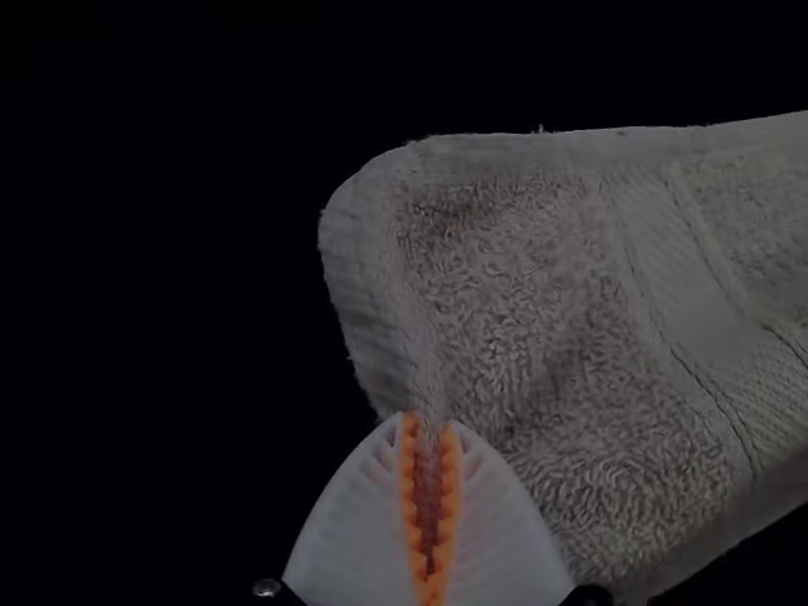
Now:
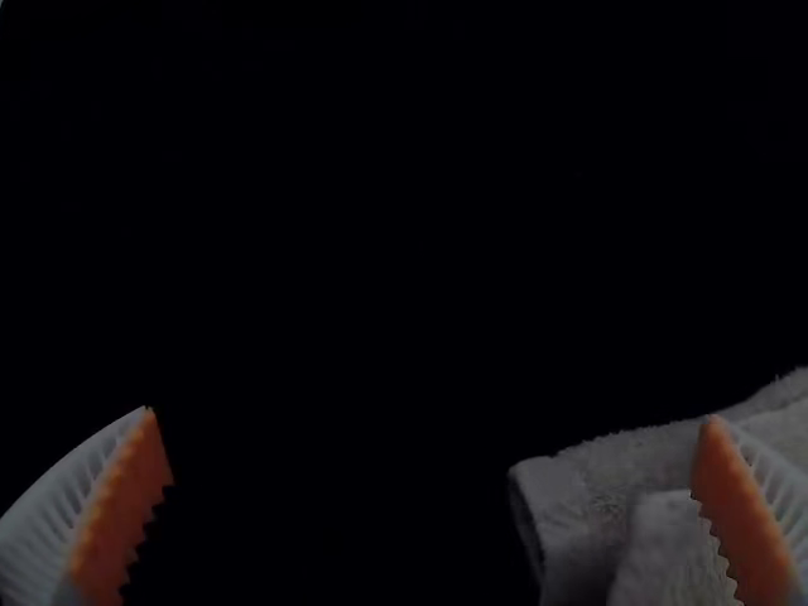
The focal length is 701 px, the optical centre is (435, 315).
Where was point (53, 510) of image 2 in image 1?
on the gripper
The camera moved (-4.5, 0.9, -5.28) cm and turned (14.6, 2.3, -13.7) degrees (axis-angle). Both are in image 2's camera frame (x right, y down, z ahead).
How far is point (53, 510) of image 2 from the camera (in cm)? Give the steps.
Match in image 1: it moves with the camera, so can't triangulate
Depth ≈ 8.9 cm
